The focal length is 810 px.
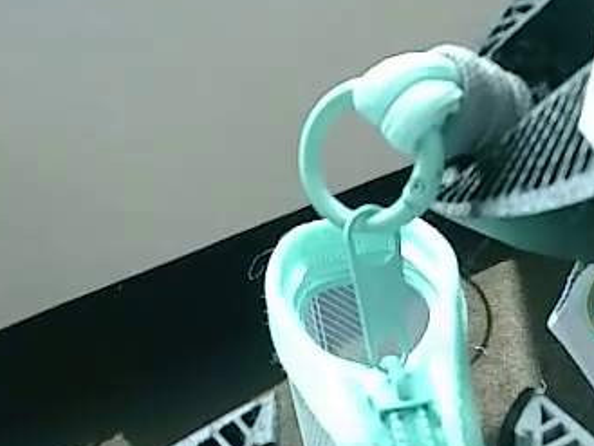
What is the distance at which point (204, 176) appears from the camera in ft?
1.488

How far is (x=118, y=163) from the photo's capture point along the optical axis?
1.421ft

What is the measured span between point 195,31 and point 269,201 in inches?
4.27

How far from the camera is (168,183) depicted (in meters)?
0.449

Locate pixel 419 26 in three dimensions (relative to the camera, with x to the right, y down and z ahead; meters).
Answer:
(0.067, -0.107, 0.454)

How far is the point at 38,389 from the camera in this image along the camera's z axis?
0.509 m

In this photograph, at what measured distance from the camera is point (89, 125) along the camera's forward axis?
0.418m

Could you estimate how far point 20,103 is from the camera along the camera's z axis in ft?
1.314

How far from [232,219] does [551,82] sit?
328mm

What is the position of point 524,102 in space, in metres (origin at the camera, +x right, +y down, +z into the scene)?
(0.041, -0.022, 0.147)

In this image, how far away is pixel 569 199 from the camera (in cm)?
11.1

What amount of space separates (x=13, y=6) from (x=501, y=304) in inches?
11.20

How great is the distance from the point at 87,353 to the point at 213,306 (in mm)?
84

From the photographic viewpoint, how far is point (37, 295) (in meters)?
0.461
